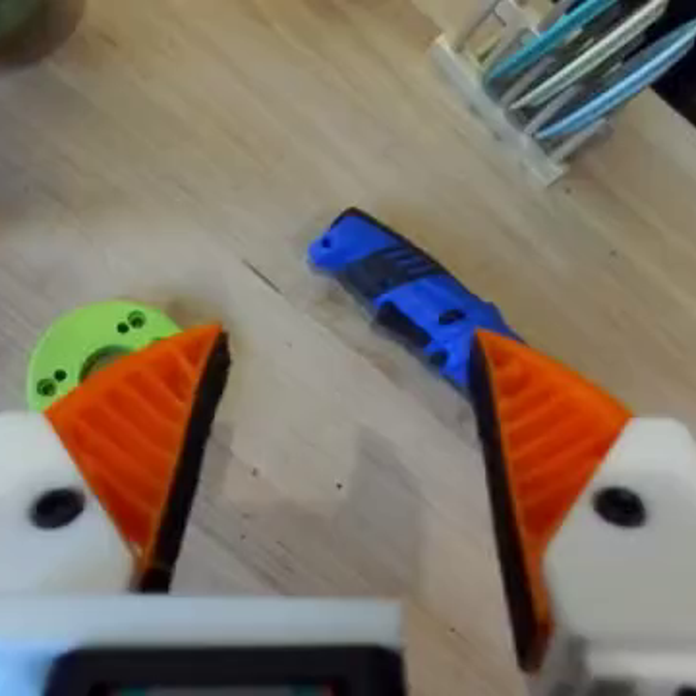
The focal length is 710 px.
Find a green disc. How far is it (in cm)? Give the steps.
Location: (107, 329)
Endpoints: (27, 377), (148, 308)
Size in the image = sqrt((148 - 27)^2 + (377 - 308)^2) = 139 px
Actual size ≈ 7.1 cm
Depth = focal length * actual size / size in the image = 710 * 7.1 / 139 = 36.3 cm
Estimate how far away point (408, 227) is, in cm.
45.7
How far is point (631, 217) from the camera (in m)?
0.50
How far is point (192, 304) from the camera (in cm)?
41.1
